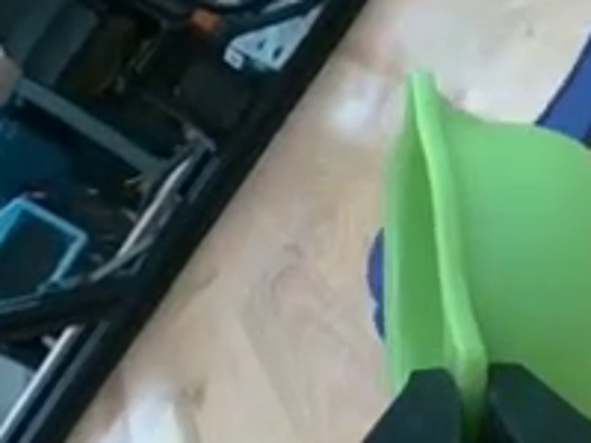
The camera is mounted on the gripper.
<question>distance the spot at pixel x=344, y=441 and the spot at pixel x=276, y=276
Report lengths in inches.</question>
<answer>The spot at pixel x=276, y=276 lies at a distance from the spot at pixel x=344, y=441 of about 5.8 inches.</answer>
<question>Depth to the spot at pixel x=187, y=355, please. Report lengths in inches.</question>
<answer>The estimated depth of the spot at pixel x=187, y=355 from the camera is 20.0 inches.</answer>
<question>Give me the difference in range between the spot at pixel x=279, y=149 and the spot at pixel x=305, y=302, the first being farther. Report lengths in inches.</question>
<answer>The spot at pixel x=279, y=149 is farther from the camera than the spot at pixel x=305, y=302 by 6.0 inches.</answer>
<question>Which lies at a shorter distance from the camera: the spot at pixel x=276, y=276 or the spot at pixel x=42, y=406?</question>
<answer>In the depth comparison of the spot at pixel x=276, y=276 and the spot at pixel x=42, y=406, the closer one is the spot at pixel x=276, y=276.</answer>
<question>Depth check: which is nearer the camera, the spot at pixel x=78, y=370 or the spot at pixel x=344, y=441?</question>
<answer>Of the two, the spot at pixel x=78, y=370 and the spot at pixel x=344, y=441, the one nearest the camera is the spot at pixel x=344, y=441.</answer>
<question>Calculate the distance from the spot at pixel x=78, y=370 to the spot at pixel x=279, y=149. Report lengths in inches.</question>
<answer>The segment joining the spot at pixel x=78, y=370 and the spot at pixel x=279, y=149 has a length of 7.5 inches.</answer>
